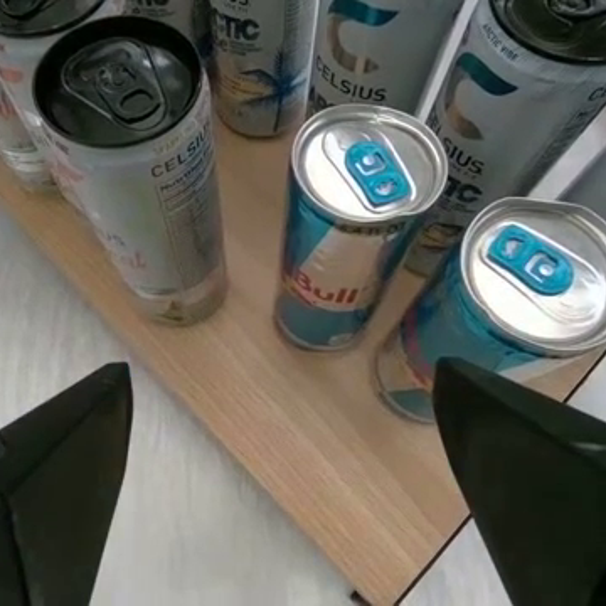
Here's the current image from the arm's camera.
For the fingertips to be even with the can at [369, 154], the arm must advance ninety-six millimetres.
Lining up the fingers on the can at [369, 154] means moving them thirty-seven millimetres to the right and thirty-seven millimetres up.
